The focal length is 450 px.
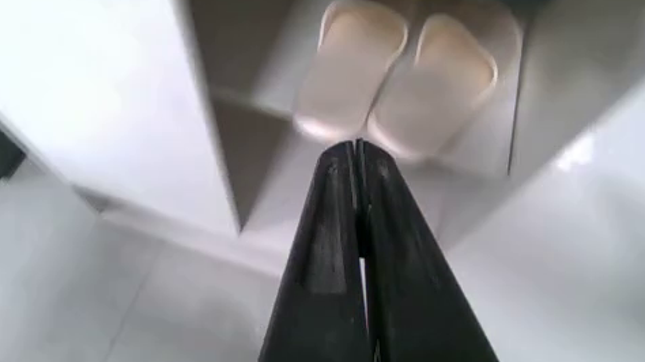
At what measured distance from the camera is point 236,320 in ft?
2.367

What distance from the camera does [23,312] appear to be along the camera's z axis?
0.727m

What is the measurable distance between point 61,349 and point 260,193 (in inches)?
16.32

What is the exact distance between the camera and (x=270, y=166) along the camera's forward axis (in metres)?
0.672

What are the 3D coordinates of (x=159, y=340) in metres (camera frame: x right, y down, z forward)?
(-0.261, 0.257, 0.711)

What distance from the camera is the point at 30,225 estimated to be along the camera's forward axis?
79.2 centimetres

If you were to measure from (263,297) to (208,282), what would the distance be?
9.4 centimetres

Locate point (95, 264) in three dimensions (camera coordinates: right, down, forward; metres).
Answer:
(-0.388, 0.143, 0.758)

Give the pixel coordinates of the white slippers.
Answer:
(407, 66)

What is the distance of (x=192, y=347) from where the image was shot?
2.315ft

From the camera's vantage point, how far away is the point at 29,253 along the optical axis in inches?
30.27

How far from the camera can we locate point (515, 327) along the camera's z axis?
0.694 m

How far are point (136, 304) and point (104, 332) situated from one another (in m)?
0.065

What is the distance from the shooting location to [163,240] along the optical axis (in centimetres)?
76.4

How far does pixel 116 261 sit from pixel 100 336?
12.1 centimetres
